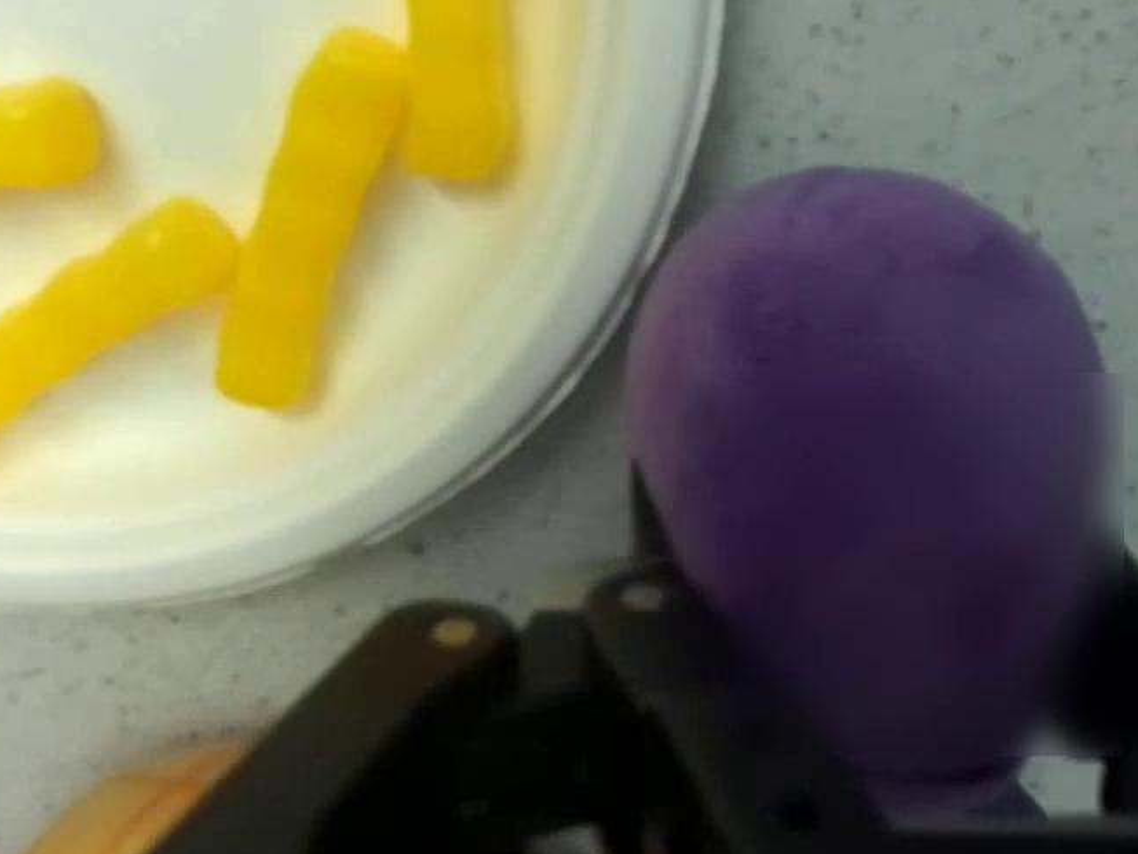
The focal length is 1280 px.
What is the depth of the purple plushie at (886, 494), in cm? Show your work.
Real size: about 5.3 cm
Endpoints: (650, 507), (1113, 483)
Size in pixels = sqrt((1113 - 650)^2 + (507 - 483)^2) = 464 px
Distance from the camera = focal length * real size / size in pixels = 1280 * 5.3 / 464 = 14.6 cm
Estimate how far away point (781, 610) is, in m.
0.14
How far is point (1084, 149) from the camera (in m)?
0.17
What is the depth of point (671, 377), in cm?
14.7
